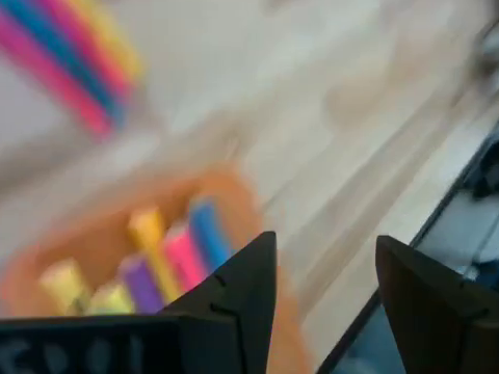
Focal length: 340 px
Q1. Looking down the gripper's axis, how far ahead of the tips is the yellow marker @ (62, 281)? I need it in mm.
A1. about 62 millimeters

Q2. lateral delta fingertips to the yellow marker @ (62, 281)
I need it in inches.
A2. 5.7 inches to the left

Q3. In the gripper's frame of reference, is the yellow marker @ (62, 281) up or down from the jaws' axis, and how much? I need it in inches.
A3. 2.3 inches down

